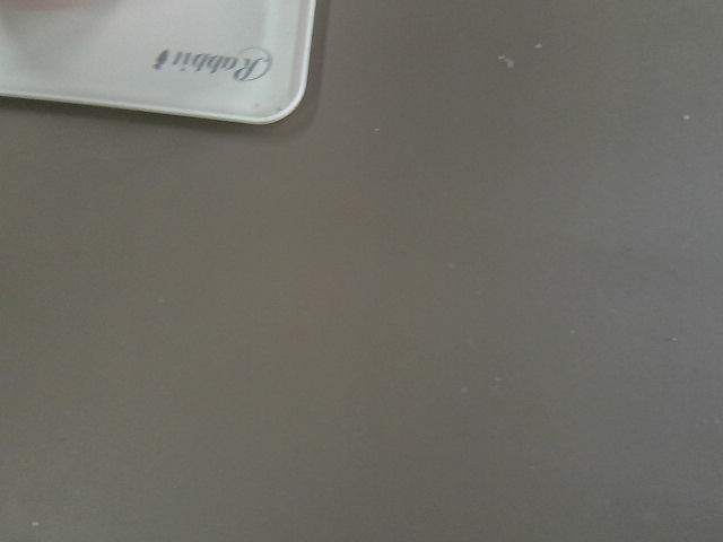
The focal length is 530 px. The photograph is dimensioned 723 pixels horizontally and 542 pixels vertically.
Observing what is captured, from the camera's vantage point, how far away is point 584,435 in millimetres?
363

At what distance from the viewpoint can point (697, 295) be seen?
1.209 ft

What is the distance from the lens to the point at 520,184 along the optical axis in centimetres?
38.0

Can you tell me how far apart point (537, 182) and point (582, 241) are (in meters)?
0.05

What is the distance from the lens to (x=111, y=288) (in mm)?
383

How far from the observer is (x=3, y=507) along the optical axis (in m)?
0.37

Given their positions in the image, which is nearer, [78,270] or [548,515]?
[548,515]

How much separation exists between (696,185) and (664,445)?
18.5 centimetres

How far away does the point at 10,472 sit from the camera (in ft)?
1.23

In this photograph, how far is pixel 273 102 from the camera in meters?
0.39

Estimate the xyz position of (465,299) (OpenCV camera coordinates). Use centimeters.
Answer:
(7.4, 1.8, 37.4)

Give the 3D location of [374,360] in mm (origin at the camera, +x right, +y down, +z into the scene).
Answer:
(9, 61, 372)

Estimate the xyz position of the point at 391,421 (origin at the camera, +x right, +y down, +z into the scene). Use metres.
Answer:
(0.021, 0.103, 0.368)

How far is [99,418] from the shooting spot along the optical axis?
1.229 ft

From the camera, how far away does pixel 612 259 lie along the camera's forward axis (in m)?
0.37

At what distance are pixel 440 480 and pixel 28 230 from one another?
0.35m

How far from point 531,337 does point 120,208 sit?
313mm

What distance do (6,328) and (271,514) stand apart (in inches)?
9.29

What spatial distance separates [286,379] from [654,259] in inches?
10.81
